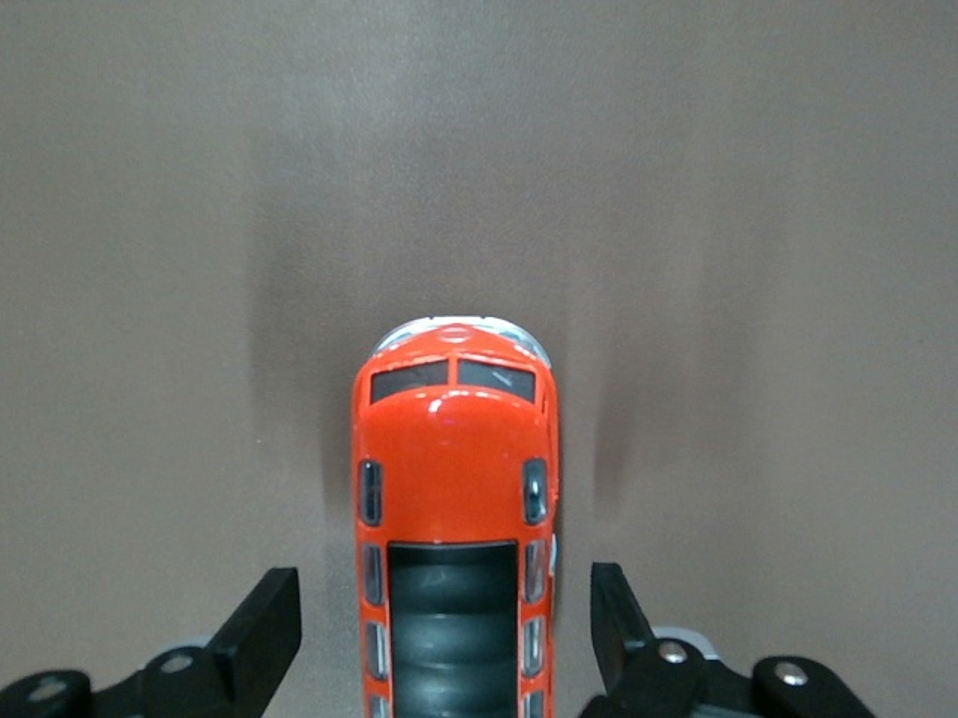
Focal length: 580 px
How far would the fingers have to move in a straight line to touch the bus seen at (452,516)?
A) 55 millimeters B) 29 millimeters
A)

